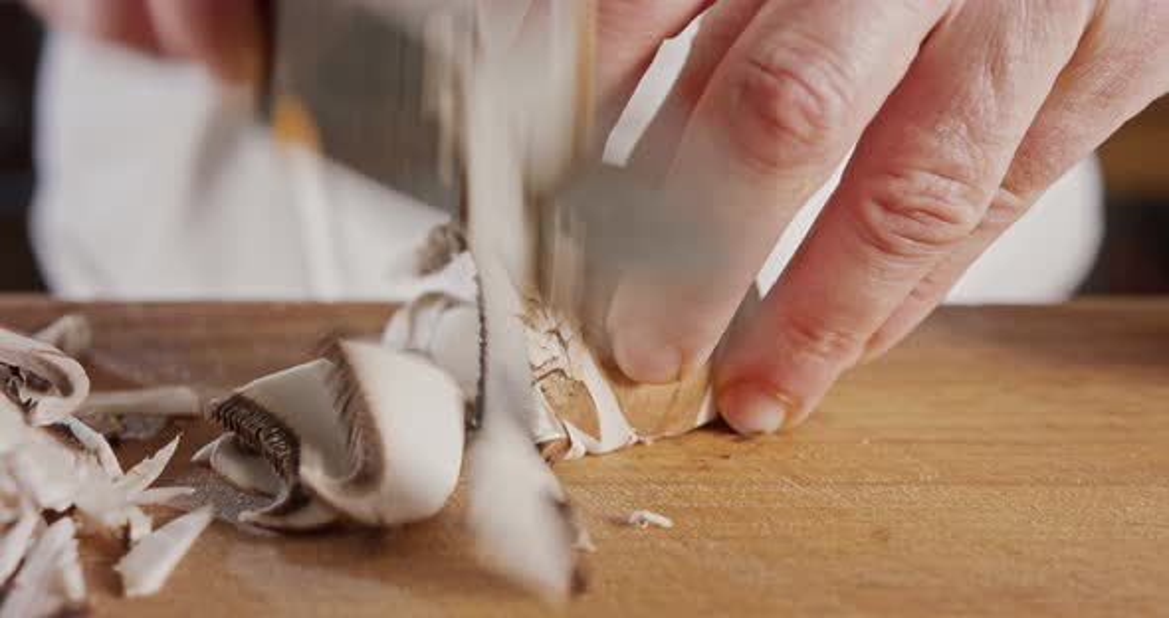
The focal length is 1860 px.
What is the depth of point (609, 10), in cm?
29.4
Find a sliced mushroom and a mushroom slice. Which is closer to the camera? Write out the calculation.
Sliced mushroom: pixel (557, 379), depth: about 30.0 cm
Mushroom slice: pixel (389, 436), depth: about 27.1 cm
Compare the depths: 27.1 < 30.0
Answer: mushroom slice
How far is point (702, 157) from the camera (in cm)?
28.9
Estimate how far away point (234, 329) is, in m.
0.377
